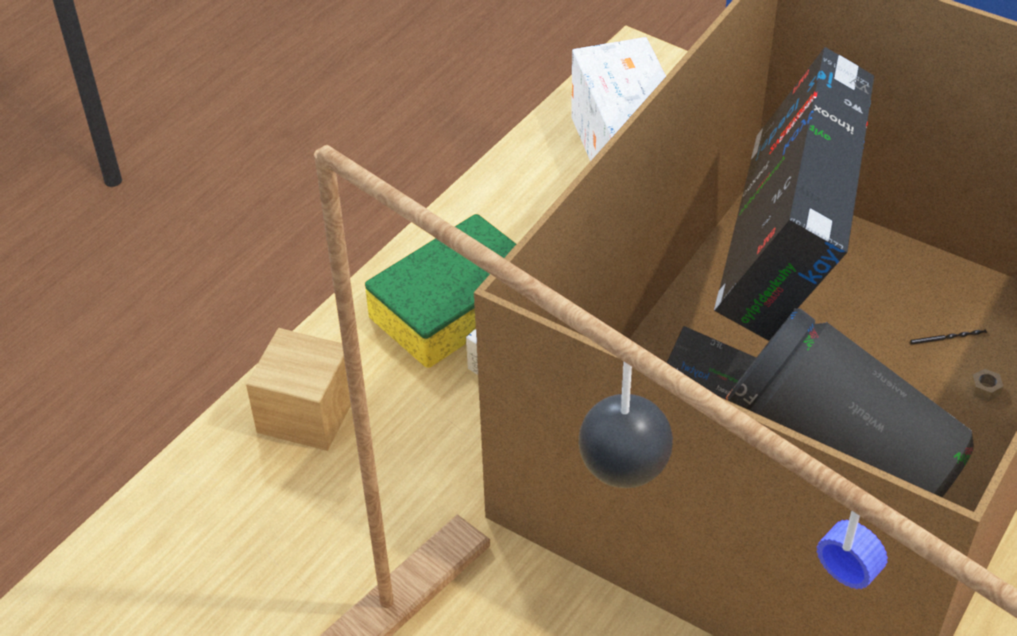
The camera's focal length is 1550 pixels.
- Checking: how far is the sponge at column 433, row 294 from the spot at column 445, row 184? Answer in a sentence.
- Between the sponge at column 433, row 294 and the spot at column 445, row 184, the distance is 131.4 centimetres.
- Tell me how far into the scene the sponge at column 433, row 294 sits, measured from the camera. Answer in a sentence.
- Along the camera's viewing axis, the sponge at column 433, row 294 is 112.9 centimetres out.
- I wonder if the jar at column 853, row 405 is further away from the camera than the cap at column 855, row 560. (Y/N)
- Y
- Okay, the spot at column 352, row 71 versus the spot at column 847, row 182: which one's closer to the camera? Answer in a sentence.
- Comparing how far the spot at column 352, row 71 and the spot at column 847, row 182 are from the camera, the nearer is the spot at column 847, row 182.
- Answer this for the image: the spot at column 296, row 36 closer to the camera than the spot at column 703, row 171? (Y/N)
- N
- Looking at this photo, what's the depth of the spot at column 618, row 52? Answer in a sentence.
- The depth at the spot at column 618, row 52 is 126.2 centimetres.
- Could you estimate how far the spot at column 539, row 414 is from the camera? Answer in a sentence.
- The distance from the camera to the spot at column 539, row 414 is 92.4 centimetres.
